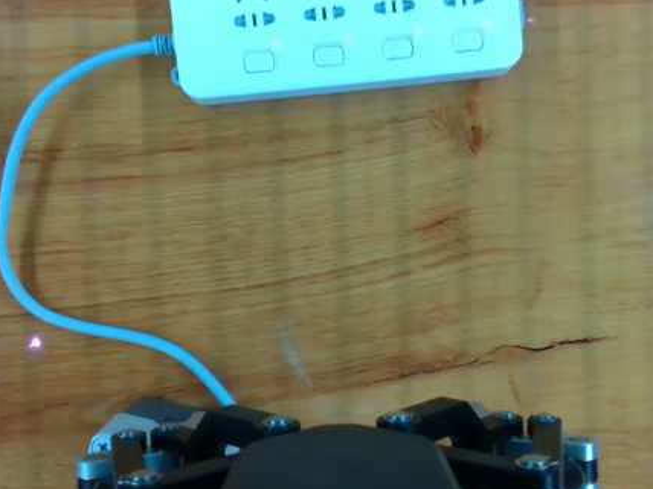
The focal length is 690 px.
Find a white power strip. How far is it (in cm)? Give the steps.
Pixel: (315, 29)
Edge pixels: (174, 42), (520, 8)
Span in pixels = √((520 - 174)² + (42 - 8)²) = 348 px
Real span ≈ 20.8 cm
Depth = focal length · real span / span in pixels = 690 · 20.8 / 348 = 41.2 cm
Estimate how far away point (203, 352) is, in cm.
44.6
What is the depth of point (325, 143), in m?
0.445
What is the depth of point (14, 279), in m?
0.428
